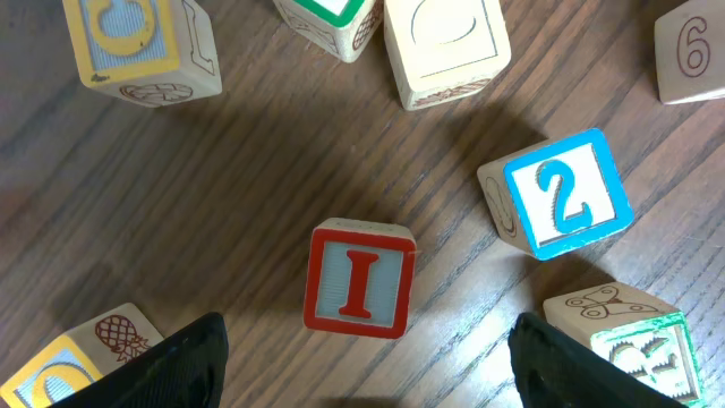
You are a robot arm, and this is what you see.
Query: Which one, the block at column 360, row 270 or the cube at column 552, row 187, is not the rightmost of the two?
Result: the block
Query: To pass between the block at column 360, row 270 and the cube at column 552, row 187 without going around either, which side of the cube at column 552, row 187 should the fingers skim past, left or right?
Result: left
